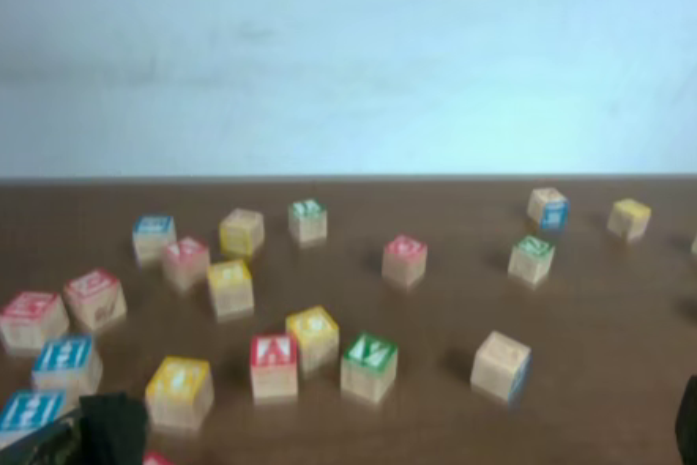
Query: Tell me how much farther the gripper must advance to line up with the wooden cube located at (32, 320). Roughly is fine.
Result: 22 cm ahead.
Query: What is the fingertip distance to the picture cube located at (371, 355)? Roughly is fine.
Result: That's about 26 cm.
Query: Looking at the image, how far left or right of the fingertips is the wooden cube located at (32, 320)? Roughly is fine.
Result: For the wooden cube located at (32, 320): 26 cm left.
